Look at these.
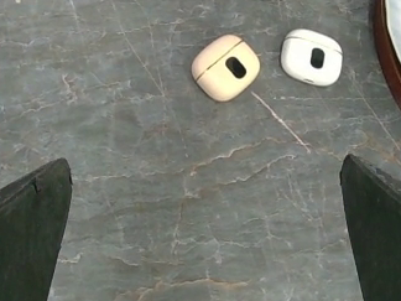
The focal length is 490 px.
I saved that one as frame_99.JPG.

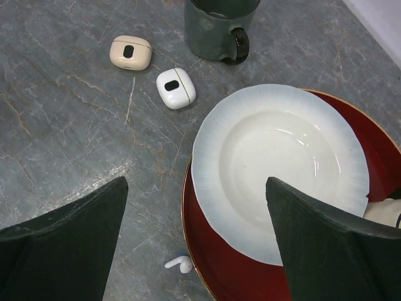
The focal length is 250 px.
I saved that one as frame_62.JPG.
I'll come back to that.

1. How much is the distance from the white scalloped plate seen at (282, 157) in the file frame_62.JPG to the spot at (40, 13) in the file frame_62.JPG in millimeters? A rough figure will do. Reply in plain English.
390 millimetres or so.
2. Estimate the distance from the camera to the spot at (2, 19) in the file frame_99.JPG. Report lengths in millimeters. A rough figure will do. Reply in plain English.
That's 361 millimetres.
